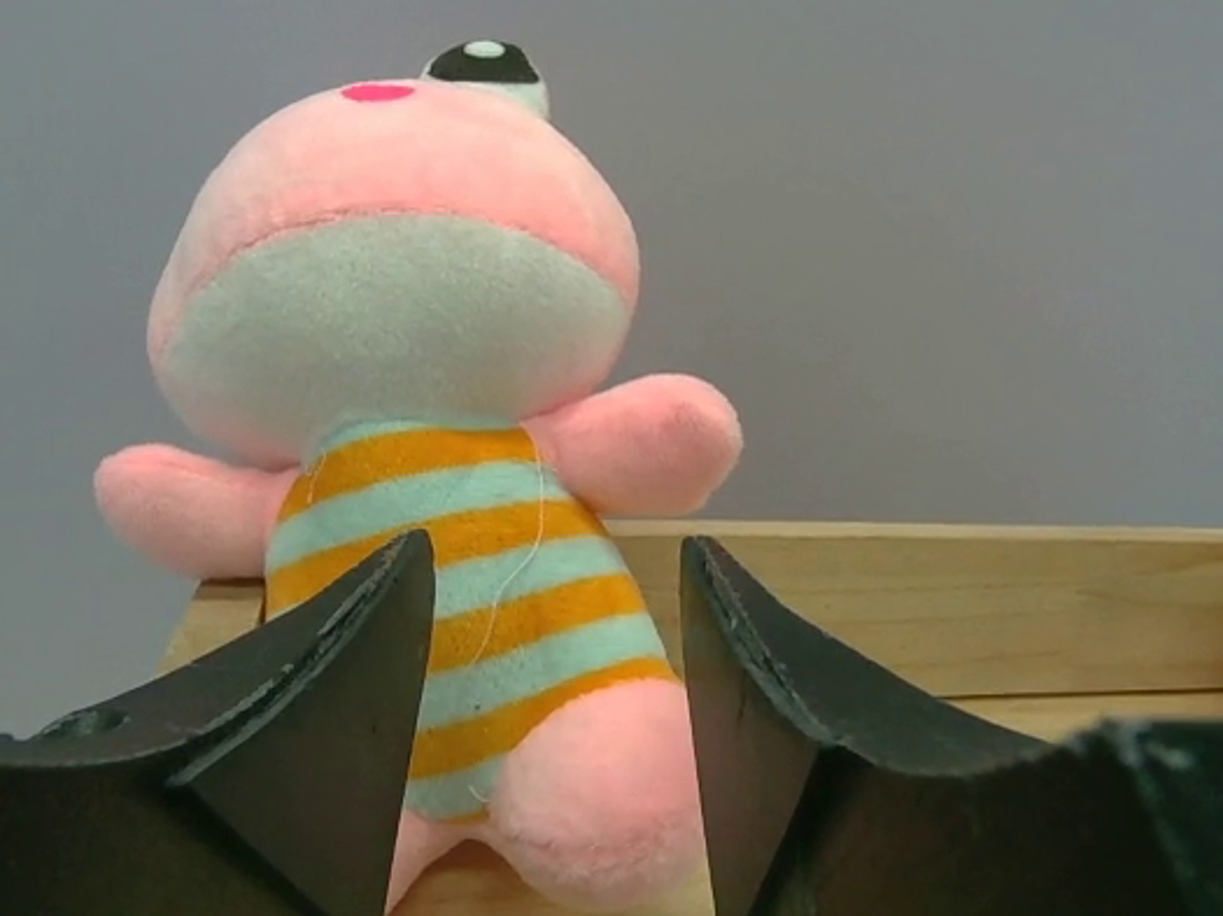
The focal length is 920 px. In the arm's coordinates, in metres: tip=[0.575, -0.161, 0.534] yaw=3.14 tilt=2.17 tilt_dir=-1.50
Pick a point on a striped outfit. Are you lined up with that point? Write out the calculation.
Striped outfit: pixel (543, 623)
Spot straight below the gripper: (534, 758)
Gap right in the image ≈ -0.001 m
Gap up in the image ≈ 0.018 m
Image right, in the arm's axes = (cos(yaw), sin(yaw)) = (cos(3.14), sin(3.14)) = (-1.000, 0.002)
Image up, in the arm's axes = (-sin(yaw), cos(yaw)) = (-0.002, -1.000)
Move = gap right × image right + gap up × image up = -0.001 × (-1.000, 0.002) + 0.018 × (-0.002, -1.000) = (0.001, -0.018) m
New position = tip + move = (0.575, -0.161) + (0.001, -0.018) = (0.576, -0.179) m
Distance to move = √(0.001² + (-0.018)²) = 0.018 m
Lined up (within 0.02 m)? 0.018 < 0.02, so yes
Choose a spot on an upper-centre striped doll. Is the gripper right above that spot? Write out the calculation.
Upper-centre striped doll: pixel (394, 297)
Spot straight below the gripper: (534, 758)
Gap right in the image ≈ -0.037 m
Gap up in the image ≈ 0.038 m
Image right, in the arm's axes = (cos(yaw), sin(yaw)) = (cos(3.14), sin(3.14)) = (-1.000, 0.002)
Image up, in the arm's axes = (-sin(yaw), cos(yaw)) = (-0.002, -1.000)
Move = gap right × image right + gap up × image up = -0.037 × (-1.000, 0.002) + 0.038 × (-0.002, -1.000) = (0.037, -0.038) m
New position = tip + move = (0.575, -0.161) + (0.037, -0.038) = (0.612, -0.199) m
Distance to move = √(0.037² + (-0.038)²) = 0.053 m
Lined up (within 0.02 m)? 0.053 ≥ 0.02, so no
